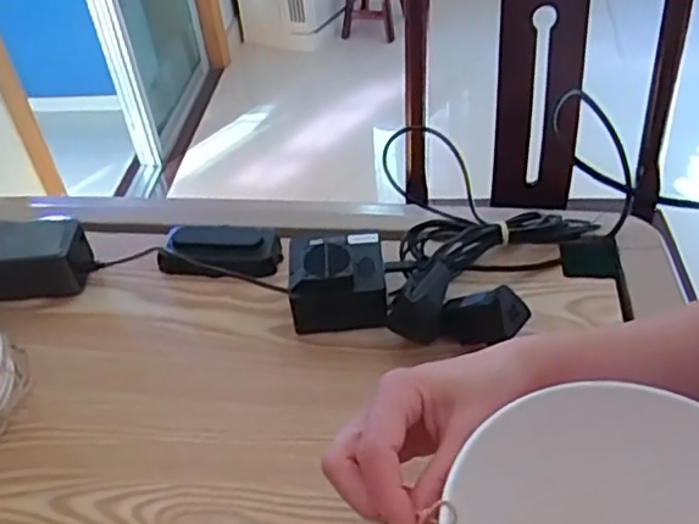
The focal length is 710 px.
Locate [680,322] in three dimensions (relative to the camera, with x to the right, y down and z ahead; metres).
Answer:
(0.211, 0.039, 0.453)

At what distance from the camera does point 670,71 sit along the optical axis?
3.786 ft

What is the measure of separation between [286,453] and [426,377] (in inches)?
6.67

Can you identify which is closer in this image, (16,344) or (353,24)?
(16,344)

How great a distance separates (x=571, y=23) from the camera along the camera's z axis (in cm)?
108.3

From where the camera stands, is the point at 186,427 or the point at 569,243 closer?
the point at 186,427

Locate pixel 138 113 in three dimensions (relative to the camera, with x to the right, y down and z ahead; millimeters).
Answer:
(-634, -445, 2137)

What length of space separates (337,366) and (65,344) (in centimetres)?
22.8

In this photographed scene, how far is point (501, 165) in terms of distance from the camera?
124.5cm

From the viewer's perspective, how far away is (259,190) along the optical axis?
82.81 inches

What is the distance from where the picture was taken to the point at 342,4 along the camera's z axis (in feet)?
9.037

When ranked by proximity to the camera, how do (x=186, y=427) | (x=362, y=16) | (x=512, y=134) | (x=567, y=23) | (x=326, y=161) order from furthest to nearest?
1. (x=362, y=16)
2. (x=326, y=161)
3. (x=512, y=134)
4. (x=567, y=23)
5. (x=186, y=427)

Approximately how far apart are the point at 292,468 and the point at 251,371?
0.309 feet

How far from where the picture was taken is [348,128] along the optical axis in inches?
89.88

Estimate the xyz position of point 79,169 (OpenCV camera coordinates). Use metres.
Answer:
(-0.789, -0.269, 2.082)

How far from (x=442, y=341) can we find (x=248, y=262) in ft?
0.600

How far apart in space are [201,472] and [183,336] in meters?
0.129

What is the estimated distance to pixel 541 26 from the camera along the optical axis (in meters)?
1.079

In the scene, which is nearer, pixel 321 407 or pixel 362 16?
pixel 321 407

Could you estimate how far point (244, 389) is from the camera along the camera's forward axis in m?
0.538

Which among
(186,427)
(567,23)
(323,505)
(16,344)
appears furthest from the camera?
(567,23)

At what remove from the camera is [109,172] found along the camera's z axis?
215.1 centimetres

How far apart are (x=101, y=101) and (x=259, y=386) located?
2.119 metres
